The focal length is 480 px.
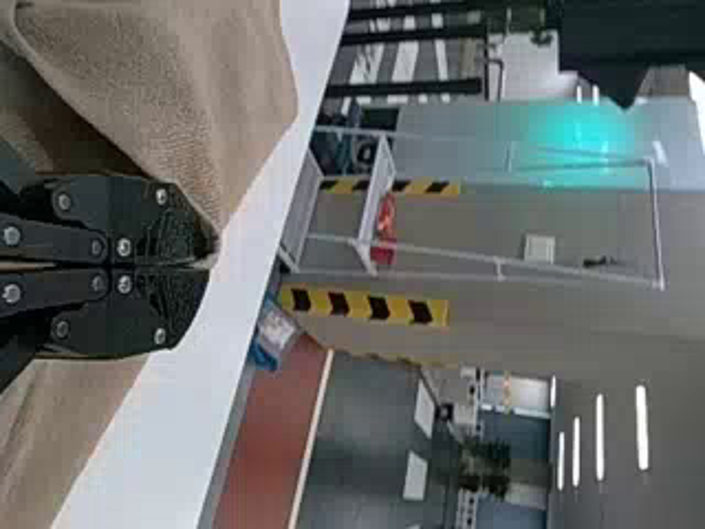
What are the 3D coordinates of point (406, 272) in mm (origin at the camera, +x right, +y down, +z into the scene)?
(235, 33, 2065)

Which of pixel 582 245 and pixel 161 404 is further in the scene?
pixel 582 245

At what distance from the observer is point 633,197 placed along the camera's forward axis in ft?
6.640

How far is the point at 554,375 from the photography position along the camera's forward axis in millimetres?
2452

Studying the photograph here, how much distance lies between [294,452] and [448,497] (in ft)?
32.762

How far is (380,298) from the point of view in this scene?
6.968 feet

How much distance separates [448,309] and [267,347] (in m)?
0.779

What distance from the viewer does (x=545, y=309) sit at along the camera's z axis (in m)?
1.902

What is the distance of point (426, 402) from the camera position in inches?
283.36

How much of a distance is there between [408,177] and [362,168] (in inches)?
10.72

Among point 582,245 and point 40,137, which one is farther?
point 582,245

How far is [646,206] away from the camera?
1.986 metres

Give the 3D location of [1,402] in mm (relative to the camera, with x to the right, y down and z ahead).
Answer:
(-162, 63, 224)

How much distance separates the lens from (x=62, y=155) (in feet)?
0.871

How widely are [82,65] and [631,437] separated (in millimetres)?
7120

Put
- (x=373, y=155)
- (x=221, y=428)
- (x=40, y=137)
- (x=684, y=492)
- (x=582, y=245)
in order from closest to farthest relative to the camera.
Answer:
(x=40, y=137), (x=221, y=428), (x=582, y=245), (x=373, y=155), (x=684, y=492)

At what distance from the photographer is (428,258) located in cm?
213.0
